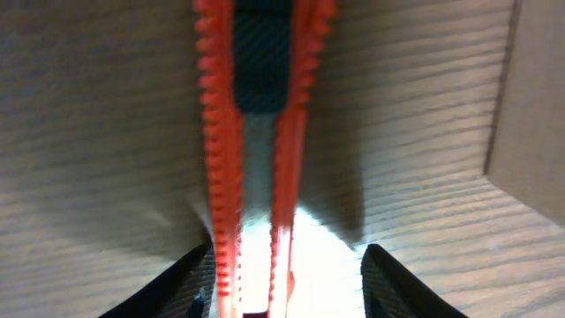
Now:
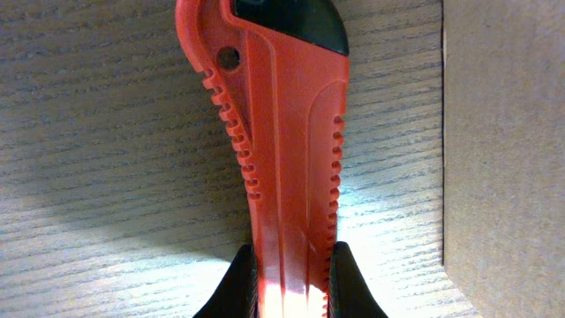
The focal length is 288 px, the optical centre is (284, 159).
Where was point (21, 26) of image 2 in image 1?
out of view
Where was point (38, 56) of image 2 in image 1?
out of view
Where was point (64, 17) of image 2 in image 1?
out of view
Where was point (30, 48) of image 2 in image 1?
out of view
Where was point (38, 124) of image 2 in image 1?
out of view
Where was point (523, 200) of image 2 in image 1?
out of view
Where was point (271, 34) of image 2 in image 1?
out of view
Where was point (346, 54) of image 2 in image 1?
out of view
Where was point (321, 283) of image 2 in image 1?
on the gripper
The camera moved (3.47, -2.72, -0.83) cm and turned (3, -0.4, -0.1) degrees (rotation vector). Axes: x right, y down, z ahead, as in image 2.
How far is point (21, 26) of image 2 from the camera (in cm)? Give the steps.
In image 1: out of view, so can't triangulate
Depth ≈ 6.8 cm
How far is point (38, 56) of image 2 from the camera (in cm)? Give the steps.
In image 1: out of view, so can't triangulate
Depth ≈ 7.1 cm
